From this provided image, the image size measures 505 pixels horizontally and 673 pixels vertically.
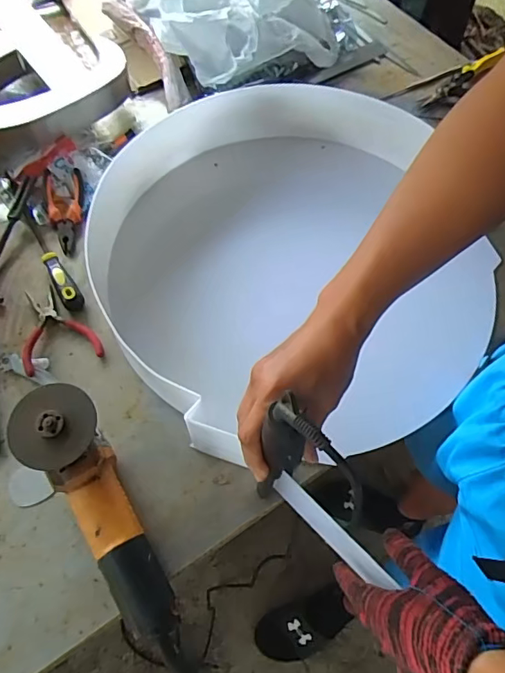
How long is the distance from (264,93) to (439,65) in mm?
432

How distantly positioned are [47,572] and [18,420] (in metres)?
0.18

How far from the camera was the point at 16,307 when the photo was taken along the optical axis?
697 mm

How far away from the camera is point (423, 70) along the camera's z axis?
969 millimetres

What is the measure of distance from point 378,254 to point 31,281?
0.54 metres

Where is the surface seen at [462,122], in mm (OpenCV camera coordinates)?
(152, -155, 351)

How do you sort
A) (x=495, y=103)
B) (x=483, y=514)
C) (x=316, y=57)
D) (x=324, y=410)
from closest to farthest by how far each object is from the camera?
(x=495, y=103) < (x=324, y=410) < (x=483, y=514) < (x=316, y=57)

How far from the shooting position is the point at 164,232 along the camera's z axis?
2.904ft

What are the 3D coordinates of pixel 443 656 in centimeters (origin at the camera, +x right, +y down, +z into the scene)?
(14.5, 24.3, 36.8)

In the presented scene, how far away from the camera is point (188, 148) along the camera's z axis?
810 mm

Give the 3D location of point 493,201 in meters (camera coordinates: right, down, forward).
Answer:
(0.186, -0.104, 0.376)

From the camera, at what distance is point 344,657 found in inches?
44.98

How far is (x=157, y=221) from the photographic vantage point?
2.851ft

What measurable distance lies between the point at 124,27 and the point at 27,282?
1.845ft

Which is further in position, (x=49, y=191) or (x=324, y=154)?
(x=324, y=154)

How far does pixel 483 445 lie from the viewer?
0.51m

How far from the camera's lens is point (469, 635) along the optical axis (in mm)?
361

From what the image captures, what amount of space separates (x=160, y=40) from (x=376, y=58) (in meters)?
0.44

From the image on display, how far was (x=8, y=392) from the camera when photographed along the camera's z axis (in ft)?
2.12

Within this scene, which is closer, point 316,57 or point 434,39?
point 316,57

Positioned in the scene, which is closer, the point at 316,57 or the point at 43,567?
the point at 43,567

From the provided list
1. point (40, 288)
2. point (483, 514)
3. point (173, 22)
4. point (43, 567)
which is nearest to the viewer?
point (483, 514)

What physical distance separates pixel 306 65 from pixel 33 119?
1.669 ft
